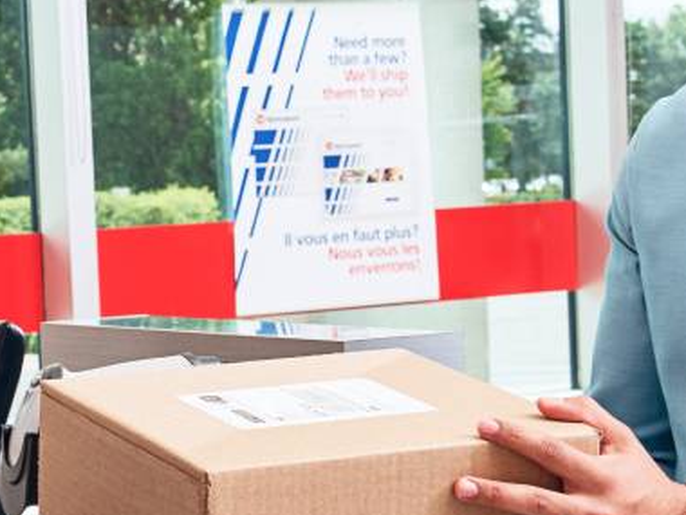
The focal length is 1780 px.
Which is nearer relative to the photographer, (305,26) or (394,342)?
(394,342)

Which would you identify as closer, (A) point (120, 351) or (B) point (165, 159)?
(A) point (120, 351)

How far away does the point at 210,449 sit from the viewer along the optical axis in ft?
3.76

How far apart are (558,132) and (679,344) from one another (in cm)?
329

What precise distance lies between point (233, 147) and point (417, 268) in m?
0.62

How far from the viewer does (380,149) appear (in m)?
4.68

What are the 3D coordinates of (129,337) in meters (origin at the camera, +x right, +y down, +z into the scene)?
(-0.27, 0.10, 2.19)

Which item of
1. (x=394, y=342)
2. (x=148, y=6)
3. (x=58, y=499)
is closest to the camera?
(x=58, y=499)

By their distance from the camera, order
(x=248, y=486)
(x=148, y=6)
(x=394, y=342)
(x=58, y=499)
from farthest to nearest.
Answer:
(x=148, y=6), (x=394, y=342), (x=58, y=499), (x=248, y=486)

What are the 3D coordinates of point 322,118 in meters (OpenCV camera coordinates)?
(-0.06, -0.36, 4.60)

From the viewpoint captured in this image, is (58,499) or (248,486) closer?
(248,486)

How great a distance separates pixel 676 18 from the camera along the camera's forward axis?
506 cm

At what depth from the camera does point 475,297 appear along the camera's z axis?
4829 mm

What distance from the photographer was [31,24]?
4187 millimetres

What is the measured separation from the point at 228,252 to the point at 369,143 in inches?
20.1

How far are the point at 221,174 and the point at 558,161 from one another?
108 cm

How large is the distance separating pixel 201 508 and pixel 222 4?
341cm

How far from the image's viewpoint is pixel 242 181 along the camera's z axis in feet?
14.6

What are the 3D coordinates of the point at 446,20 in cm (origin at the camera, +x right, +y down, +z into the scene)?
(28, -63, 481)

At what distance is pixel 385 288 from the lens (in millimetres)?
4663

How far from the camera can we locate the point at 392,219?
4.68 m

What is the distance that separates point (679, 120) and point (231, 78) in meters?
2.67

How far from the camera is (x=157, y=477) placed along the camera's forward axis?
1169 millimetres
